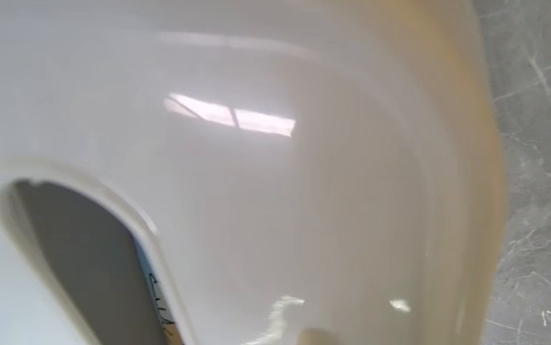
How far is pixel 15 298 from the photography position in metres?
0.09

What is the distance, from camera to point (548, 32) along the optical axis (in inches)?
5.82

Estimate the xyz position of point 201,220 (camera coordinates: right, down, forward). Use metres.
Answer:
(-0.011, 0.007, 0.068)

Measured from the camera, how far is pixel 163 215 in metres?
0.07

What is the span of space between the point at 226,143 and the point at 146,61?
0.01 metres

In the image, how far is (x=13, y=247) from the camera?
0.08m

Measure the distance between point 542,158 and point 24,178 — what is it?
17.9 cm

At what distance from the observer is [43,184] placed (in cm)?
9.0

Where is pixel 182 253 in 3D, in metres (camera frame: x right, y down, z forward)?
(-0.015, 0.013, 0.072)

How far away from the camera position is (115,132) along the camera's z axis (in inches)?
2.55

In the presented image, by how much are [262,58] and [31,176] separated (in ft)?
0.14

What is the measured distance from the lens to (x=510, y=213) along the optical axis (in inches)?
6.88

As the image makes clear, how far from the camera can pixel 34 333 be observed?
0.10 meters
